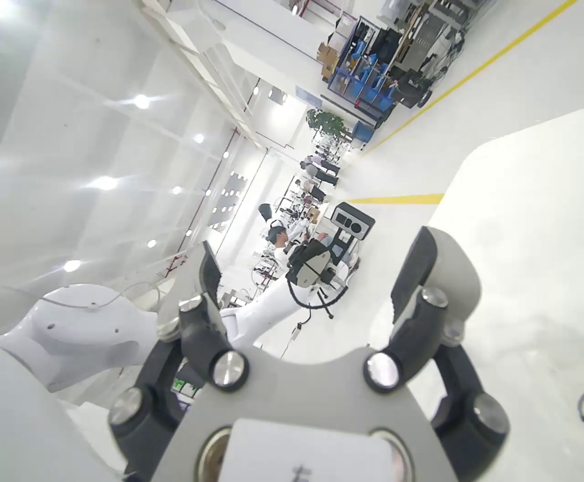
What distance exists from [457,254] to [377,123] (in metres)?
6.010

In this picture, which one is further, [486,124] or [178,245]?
[178,245]

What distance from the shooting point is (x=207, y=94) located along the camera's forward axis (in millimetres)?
5900

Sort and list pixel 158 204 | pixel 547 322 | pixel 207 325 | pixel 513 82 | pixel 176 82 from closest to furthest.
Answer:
pixel 207 325
pixel 547 322
pixel 513 82
pixel 176 82
pixel 158 204

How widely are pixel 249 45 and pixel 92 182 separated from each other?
14.724 feet

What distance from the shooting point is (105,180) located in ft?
13.937

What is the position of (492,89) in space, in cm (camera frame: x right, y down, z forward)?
(159.9, -118.6, 177.0)

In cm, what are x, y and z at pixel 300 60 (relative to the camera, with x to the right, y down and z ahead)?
(-20.9, -397.8, 488.0)

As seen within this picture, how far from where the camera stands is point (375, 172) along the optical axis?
12.310 ft

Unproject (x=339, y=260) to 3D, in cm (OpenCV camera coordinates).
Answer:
(5.9, 6.9, 40.0)

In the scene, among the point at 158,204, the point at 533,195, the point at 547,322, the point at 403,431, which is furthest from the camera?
the point at 158,204

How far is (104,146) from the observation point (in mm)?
4027

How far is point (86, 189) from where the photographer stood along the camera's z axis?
3.986 m

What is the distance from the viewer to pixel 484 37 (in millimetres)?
2359

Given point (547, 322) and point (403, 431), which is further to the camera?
point (547, 322)

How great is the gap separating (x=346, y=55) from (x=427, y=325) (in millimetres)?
5855

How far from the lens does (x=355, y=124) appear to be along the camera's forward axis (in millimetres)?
5523

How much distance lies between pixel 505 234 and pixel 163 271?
8.402 metres

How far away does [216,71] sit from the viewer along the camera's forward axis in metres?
5.289

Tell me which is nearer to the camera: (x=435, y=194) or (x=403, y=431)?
(x=403, y=431)

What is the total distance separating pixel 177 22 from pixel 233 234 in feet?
18.167

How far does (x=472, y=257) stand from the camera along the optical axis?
397 mm

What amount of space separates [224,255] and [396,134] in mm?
6602
